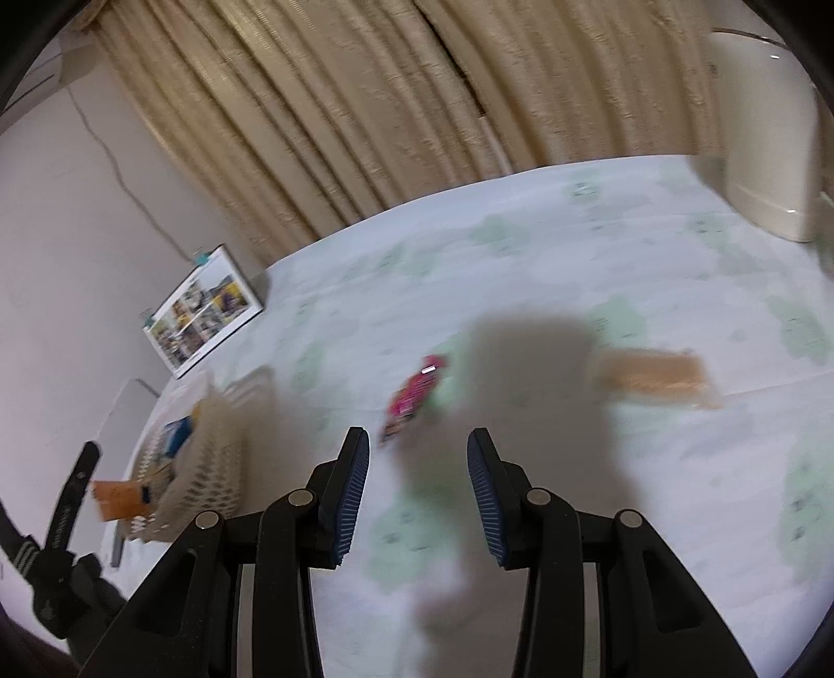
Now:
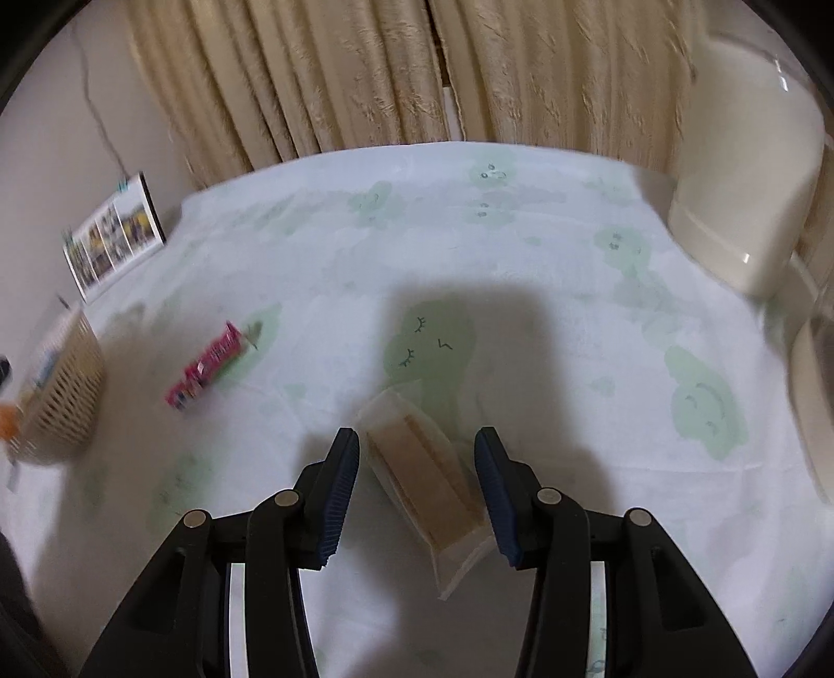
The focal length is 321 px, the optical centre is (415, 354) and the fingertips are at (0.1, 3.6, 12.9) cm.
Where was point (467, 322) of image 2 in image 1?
[635, 313]
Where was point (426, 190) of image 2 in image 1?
[535, 215]
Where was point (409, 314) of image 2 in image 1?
[588, 318]
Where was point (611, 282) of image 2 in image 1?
[714, 260]
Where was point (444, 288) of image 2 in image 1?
[605, 292]
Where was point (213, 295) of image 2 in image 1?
[367, 343]
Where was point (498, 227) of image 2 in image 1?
[617, 235]
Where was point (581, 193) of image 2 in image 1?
[657, 191]
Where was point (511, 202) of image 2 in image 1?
[612, 212]
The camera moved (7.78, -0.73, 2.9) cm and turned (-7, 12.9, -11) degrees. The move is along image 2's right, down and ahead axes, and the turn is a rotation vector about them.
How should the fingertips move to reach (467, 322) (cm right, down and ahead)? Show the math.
In image 1: (635, 313)
Lens distortion: too large to triangulate
Depth by eye ≈ 16.6 cm
Right of the camera = (x - centre x) · depth / focal length = (467 - 415) · 16.6 / 321 = 2.7 cm
Down from the camera = (y - centre y) · depth / focal length = (322 - 354) · 16.6 / 321 = -1.7 cm
Offset = (right, down, depth) - fingertips = (2.7, -1.7, 16.6) - (0.1, 3.6, 12.9) = (2.6, -5.3, 3.7) cm
Between the fingers? no
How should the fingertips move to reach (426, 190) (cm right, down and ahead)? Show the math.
In image 1: (535, 215)
Lens distortion: too large to triangulate
Depth by eye ≈ 27.0 cm
Right of the camera ≈ 1.0 cm
Down from the camera ≈ -15.2 cm
Offset = (right, down, depth) - fingertips = (1.0, -15.2, 27.0) - (0.1, 3.6, 12.9) = (0.9, -18.8, 14.1) cm
Between the fingers? no
